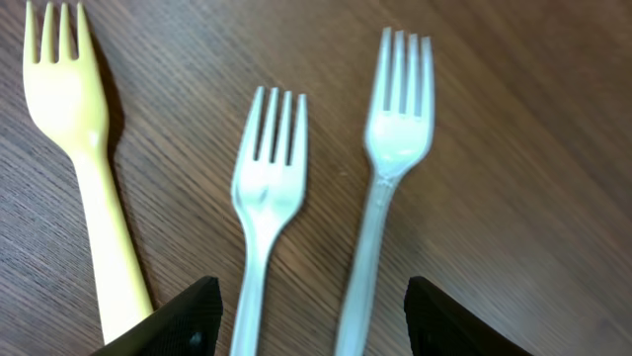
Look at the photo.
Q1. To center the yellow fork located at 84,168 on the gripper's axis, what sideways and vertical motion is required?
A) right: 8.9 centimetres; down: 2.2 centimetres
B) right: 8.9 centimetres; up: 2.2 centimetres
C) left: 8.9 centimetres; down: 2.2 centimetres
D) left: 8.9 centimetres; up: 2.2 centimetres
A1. D) left: 8.9 centimetres; up: 2.2 centimetres

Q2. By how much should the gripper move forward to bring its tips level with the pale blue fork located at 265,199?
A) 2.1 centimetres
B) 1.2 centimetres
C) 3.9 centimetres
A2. C) 3.9 centimetres

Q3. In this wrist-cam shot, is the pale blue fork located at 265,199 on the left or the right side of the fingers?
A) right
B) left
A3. B) left

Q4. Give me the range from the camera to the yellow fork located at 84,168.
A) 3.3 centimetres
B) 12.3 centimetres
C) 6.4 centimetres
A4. B) 12.3 centimetres

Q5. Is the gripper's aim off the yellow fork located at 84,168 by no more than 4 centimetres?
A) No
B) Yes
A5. A) No

